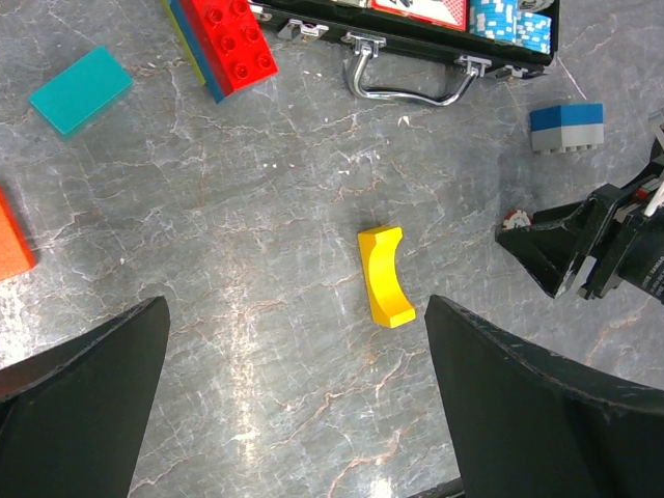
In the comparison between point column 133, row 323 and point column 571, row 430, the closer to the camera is point column 571, row 430.
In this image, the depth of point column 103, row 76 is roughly 0.241 metres.
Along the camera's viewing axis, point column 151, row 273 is 0.284 metres out.
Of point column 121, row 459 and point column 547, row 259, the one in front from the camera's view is point column 121, row 459.
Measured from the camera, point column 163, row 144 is 0.283 metres away.
